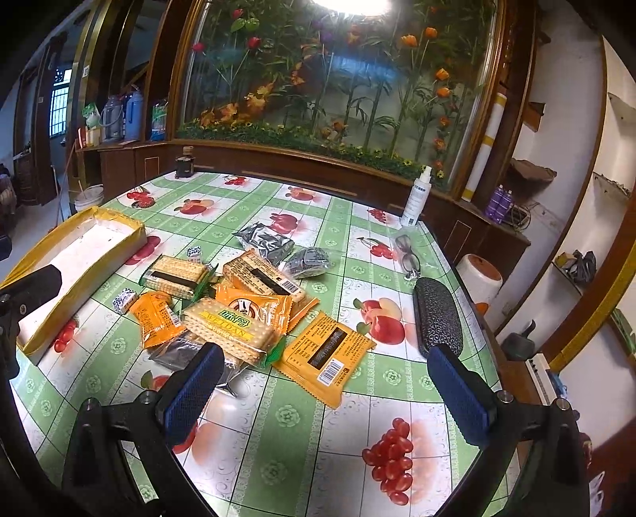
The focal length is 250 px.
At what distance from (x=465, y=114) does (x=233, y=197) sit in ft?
4.440

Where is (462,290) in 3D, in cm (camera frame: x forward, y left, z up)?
(35.9, -22.8, -2.7)

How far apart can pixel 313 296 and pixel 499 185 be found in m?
1.432

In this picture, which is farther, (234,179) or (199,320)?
(234,179)

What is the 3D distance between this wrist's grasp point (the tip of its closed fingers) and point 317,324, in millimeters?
143

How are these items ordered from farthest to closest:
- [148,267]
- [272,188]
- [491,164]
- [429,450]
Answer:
[491,164]
[272,188]
[148,267]
[429,450]

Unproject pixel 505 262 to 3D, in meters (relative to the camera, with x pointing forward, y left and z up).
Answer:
(1.257, -1.158, 0.073)

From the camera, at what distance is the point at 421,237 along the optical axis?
505 millimetres

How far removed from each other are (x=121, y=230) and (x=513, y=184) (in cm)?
180.0

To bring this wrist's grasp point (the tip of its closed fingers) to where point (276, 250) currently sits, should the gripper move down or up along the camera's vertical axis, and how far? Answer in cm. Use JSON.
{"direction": "up", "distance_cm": 7.2}

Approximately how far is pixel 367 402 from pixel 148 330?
0.800 feet

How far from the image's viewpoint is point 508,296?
1.303 m

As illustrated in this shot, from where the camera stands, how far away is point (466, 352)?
10.88 inches

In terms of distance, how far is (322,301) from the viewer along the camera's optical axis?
13.07 inches

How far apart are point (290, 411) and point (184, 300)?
0.183 m

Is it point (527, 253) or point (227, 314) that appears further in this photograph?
point (527, 253)

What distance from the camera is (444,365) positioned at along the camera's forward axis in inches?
3.47

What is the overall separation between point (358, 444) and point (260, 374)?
0.118 meters

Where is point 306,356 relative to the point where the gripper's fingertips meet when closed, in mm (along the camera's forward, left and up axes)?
(106, 19, -47)

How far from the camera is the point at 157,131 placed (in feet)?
3.603

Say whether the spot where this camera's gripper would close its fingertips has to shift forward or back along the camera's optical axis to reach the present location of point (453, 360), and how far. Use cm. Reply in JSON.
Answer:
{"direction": "back", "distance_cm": 4.3}

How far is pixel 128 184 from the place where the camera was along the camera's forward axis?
3.780 ft

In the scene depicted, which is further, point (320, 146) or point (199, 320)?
point (320, 146)

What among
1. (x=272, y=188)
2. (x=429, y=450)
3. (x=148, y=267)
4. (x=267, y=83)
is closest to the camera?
(x=429, y=450)

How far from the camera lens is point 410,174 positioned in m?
1.250

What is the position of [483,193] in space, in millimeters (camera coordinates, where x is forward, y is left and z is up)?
(1252, -1004, 505)

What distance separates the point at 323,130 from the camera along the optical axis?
118.8cm
